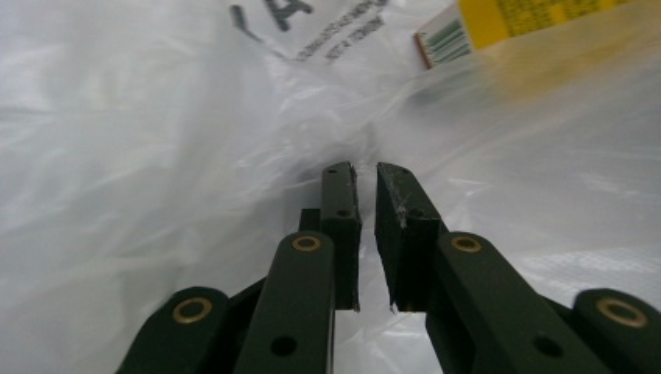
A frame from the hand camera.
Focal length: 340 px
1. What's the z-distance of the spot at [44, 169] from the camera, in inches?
About 3.3 inches from the camera.
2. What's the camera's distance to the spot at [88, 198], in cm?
That's 8.9 centimeters.
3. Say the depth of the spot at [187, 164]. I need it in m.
0.088 meters, roughly.
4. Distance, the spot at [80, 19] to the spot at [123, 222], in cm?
Close to 5.6 centimeters.
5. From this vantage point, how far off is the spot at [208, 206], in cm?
Around 9.3 centimeters.
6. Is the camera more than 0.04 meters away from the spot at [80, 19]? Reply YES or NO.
YES
